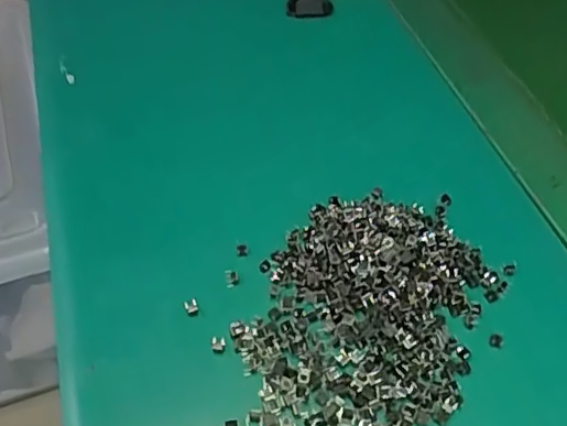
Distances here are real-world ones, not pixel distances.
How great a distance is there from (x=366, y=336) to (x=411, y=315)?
2.8 cm

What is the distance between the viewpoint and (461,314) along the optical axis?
358mm

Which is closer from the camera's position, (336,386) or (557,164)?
(336,386)

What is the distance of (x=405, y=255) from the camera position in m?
0.370

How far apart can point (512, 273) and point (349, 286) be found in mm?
102

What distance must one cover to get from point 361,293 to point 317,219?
5.8 centimetres

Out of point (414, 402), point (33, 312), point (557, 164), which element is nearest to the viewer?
point (414, 402)

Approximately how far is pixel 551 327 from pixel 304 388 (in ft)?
0.477

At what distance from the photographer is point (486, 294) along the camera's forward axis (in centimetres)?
36.8

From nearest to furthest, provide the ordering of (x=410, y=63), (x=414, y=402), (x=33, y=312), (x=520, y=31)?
(x=414, y=402) < (x=410, y=63) < (x=520, y=31) < (x=33, y=312)

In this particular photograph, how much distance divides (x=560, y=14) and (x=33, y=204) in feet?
2.374

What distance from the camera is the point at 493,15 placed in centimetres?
69.1

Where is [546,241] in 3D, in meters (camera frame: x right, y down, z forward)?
(0.164, 0.018, 0.393)

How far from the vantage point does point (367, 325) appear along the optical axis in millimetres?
349

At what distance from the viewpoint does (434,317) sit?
352 millimetres

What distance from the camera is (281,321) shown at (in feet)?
1.160

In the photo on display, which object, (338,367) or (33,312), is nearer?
(338,367)

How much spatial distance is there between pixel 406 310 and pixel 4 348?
0.852 meters

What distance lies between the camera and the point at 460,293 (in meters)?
0.363

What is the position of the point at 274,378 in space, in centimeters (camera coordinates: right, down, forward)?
(-0.4, 8.5, 32.9)

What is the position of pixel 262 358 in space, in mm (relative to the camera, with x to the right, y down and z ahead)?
(-11, 77, 339)

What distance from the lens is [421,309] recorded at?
1.157 ft

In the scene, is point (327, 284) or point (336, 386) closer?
point (336, 386)
